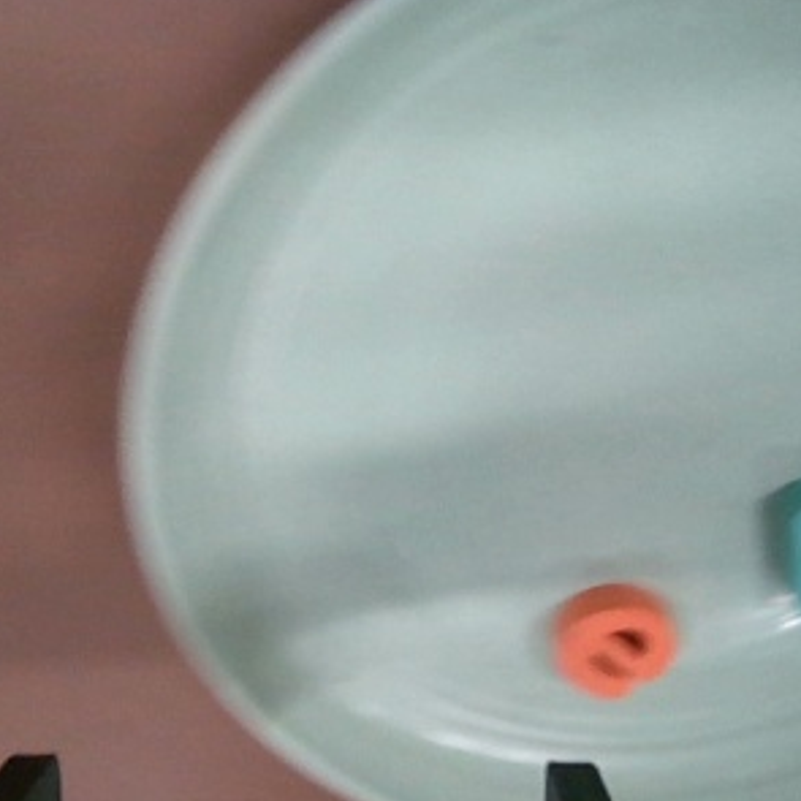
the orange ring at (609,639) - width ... 25mm.
